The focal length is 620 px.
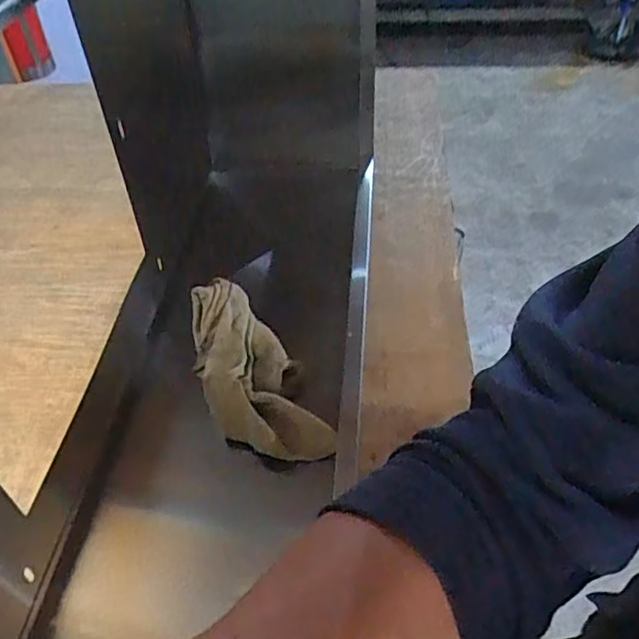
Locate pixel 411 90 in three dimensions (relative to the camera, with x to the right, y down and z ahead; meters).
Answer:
(0.170, -0.424, 1.153)

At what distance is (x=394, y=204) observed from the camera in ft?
2.966

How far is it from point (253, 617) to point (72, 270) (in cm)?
71.8

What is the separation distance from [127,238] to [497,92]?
2.272 meters

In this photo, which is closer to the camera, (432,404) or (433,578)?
(433,578)

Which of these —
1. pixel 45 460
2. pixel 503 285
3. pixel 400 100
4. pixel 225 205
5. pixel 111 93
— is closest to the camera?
pixel 45 460

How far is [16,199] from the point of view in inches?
37.56

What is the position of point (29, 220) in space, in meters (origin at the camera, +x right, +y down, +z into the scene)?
(-0.424, -0.145, 0.910)

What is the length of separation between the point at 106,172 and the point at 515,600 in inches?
36.44

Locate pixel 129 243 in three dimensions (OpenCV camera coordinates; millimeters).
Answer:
(-264, -106, 863)

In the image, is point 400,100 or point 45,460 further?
point 400,100

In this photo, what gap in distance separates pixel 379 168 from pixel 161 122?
326 mm

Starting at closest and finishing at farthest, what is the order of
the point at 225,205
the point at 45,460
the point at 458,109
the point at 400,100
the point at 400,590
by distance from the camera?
the point at 400,590, the point at 45,460, the point at 225,205, the point at 400,100, the point at 458,109

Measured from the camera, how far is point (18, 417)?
2.185 ft

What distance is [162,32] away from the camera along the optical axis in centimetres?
67.9

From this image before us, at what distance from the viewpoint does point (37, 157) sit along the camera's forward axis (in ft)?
3.368

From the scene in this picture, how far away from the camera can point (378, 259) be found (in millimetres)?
814

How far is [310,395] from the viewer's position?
2.231 ft

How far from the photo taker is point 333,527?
242mm

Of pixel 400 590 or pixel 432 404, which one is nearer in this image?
pixel 400 590

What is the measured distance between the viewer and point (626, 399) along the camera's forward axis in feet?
0.777

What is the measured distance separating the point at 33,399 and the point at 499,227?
1.655 meters

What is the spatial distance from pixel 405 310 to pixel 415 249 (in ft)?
0.368
